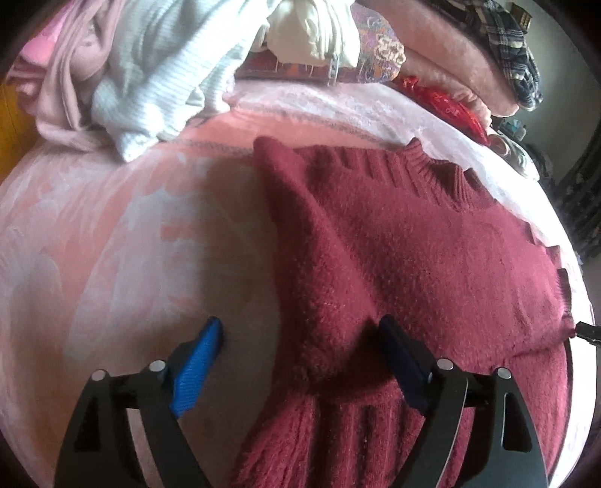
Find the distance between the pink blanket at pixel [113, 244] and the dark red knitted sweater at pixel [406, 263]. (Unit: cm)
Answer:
Around 20.9 cm
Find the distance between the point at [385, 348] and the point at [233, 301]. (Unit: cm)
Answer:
Around 8.5 cm
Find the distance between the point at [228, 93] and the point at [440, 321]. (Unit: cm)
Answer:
Around 38.6 cm
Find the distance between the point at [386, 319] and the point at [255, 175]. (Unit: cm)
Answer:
Around 15.0 cm
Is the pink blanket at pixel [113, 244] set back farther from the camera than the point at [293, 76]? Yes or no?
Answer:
No
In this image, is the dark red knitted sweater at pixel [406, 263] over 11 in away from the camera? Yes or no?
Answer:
No
